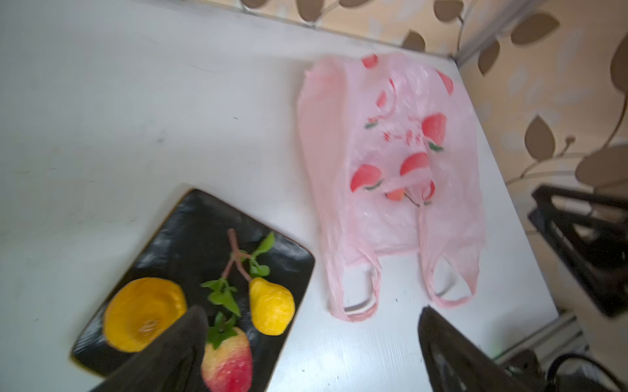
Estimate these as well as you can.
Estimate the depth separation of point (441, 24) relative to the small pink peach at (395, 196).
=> 7.5 inches
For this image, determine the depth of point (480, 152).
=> 23.4 inches
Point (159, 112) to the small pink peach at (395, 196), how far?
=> 16.3 inches
